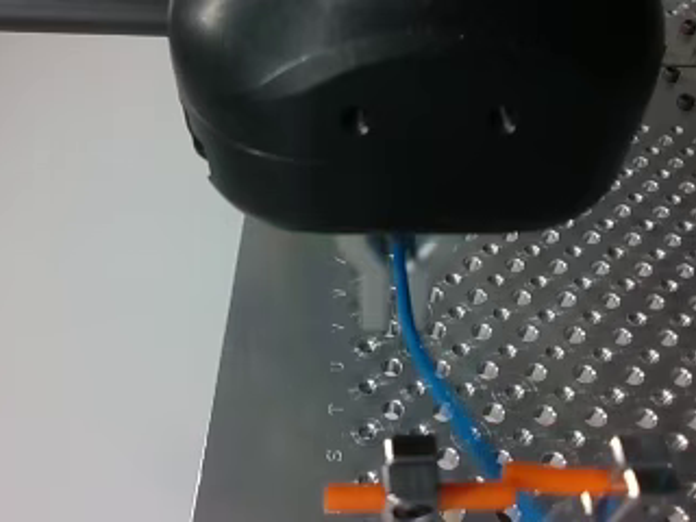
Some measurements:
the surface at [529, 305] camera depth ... 30 centimetres
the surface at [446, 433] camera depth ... 26 centimetres
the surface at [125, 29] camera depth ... 53 centimetres
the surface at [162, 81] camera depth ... 47 centimetres
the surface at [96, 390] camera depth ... 28 centimetres
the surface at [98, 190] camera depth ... 38 centimetres
